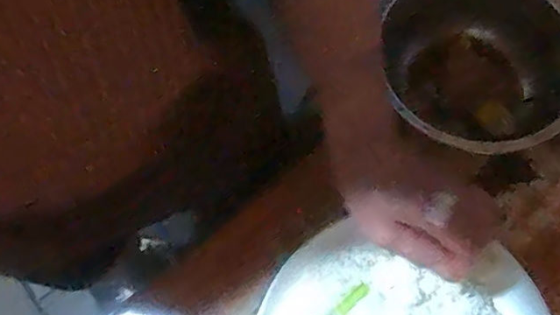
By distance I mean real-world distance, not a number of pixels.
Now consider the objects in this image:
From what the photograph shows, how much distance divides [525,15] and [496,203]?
0.651ft

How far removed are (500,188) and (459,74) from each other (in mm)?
137

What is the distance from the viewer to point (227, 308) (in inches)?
18.90

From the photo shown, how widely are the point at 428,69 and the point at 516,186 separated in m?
0.164

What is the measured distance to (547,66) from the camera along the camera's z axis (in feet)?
1.569

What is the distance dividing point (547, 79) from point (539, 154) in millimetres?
80

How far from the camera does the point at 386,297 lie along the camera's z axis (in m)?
0.426

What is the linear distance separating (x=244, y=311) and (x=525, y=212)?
27.9cm

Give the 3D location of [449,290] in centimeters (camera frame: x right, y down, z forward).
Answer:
(14.5, 11.1, 42.2)

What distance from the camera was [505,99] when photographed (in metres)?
0.508

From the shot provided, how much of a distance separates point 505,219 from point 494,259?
54mm

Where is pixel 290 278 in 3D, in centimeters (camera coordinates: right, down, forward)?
(1.3, 10.1, 44.9)

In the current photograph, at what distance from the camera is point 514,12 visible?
1.596 ft

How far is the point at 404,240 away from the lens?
365 mm

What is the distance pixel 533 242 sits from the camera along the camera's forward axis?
1.512 feet

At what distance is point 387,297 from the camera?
427mm

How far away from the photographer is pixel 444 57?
54.0cm

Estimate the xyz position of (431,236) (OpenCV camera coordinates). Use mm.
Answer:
(108, 55, 350)
